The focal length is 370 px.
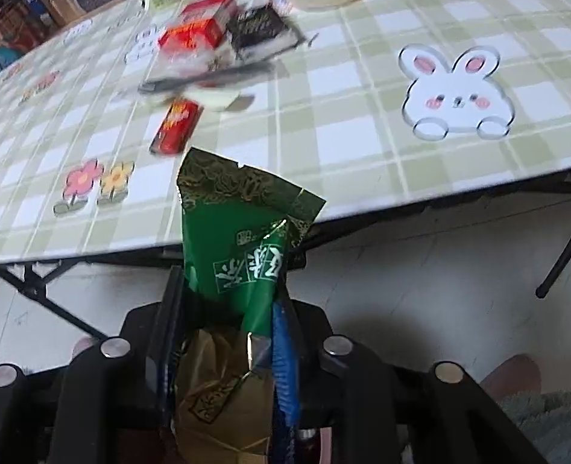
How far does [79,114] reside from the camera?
0.333m

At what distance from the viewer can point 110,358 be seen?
72mm

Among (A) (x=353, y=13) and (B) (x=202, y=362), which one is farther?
(A) (x=353, y=13)

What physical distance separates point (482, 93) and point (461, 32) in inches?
2.93

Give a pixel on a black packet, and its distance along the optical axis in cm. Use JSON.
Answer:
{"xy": [260, 29], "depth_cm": 27.7}

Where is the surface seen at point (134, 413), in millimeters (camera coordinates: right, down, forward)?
(-29, 38, 65)

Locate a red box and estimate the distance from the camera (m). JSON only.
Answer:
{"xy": [200, 29], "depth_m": 0.300}

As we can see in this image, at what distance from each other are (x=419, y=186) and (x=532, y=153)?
2.82 inches

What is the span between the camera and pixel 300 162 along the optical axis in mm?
211

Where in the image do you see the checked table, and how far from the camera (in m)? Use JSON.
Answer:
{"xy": [345, 102], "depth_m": 0.227}

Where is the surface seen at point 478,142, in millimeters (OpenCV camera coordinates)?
(109, -45, 182)

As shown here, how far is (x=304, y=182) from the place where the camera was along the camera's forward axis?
202 millimetres

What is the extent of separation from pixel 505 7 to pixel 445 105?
0.505ft

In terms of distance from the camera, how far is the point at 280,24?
0.274 m

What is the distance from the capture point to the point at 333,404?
0.232 ft

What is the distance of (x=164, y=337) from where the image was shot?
0.083m

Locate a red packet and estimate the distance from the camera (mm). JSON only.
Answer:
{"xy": [176, 126], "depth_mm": 248}

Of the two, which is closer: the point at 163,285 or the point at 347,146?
the point at 347,146

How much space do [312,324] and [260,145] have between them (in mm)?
157

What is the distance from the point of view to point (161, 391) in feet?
0.228

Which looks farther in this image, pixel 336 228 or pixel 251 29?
pixel 251 29
